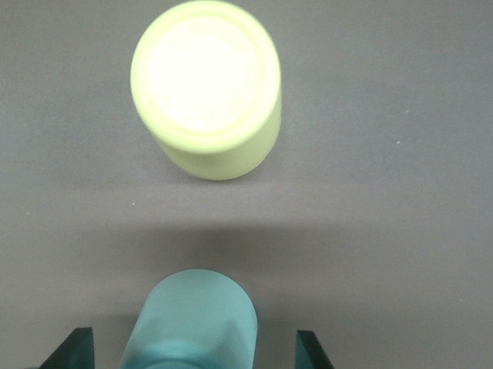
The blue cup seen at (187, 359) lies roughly 31mm from the fingertips.
